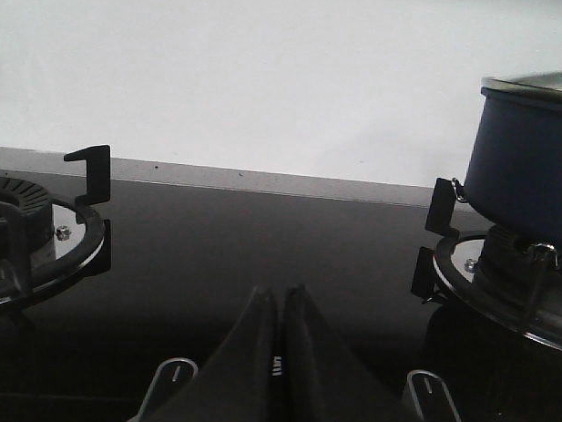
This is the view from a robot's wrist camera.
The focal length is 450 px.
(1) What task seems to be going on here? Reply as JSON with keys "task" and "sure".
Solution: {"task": "possibly handling or moving cookware at a stove", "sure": false}
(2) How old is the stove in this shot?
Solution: Can't tell from a photo.
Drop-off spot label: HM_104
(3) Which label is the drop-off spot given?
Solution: HM_104
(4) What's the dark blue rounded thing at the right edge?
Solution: Looks like a cooking pot.
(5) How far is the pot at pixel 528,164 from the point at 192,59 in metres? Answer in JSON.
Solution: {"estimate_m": 0.382}
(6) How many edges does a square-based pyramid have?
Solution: 8 edges
